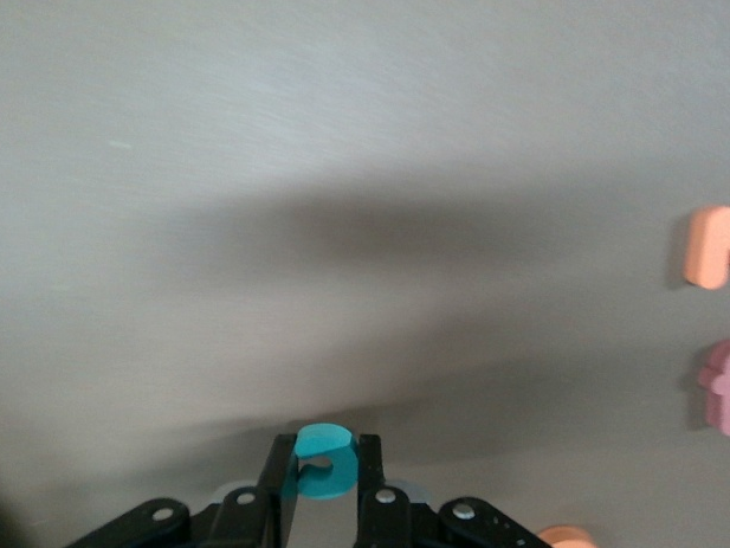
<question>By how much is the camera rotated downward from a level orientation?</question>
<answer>around 78°</answer>
